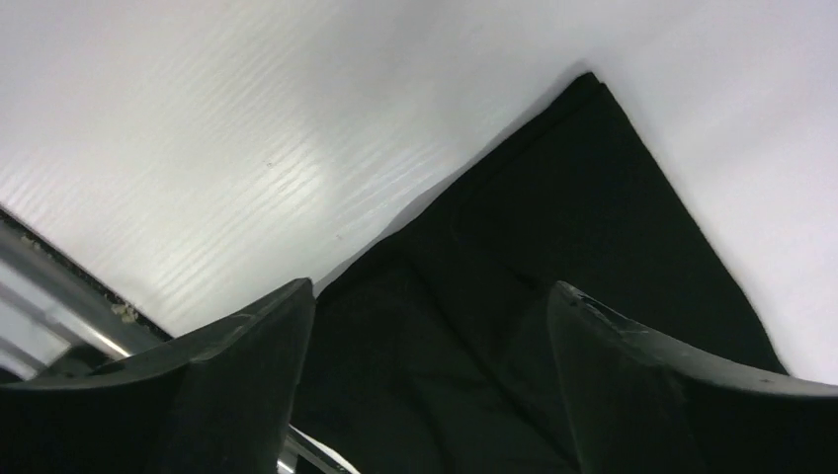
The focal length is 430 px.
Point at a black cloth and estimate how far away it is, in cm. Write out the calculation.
Location: (429, 395)
Endpoints: (338, 450), (690, 218)
Size in the image = sqrt((690 - 338)^2 + (450 - 218)^2) = 422 px
True size: about 24.6 cm
Depth = focal length * true size / size in the image = 430 * 24.6 / 422 = 25.1 cm
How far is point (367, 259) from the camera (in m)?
0.213
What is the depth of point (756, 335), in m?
0.246
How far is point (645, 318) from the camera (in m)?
0.238
